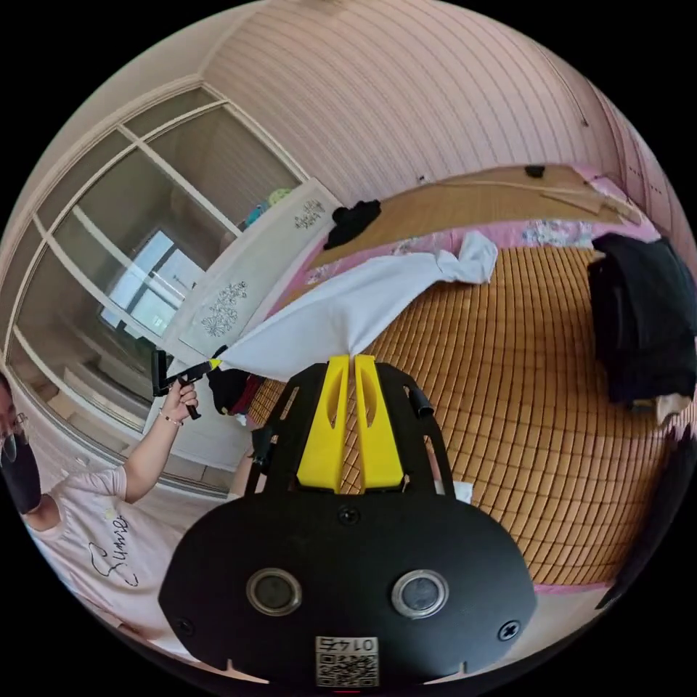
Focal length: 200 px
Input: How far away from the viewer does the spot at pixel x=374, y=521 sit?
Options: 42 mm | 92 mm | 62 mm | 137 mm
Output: 42 mm
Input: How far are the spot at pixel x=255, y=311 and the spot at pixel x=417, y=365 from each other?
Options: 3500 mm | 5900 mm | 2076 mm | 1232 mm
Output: 1232 mm
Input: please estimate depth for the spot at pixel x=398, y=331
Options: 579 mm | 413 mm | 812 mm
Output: 579 mm
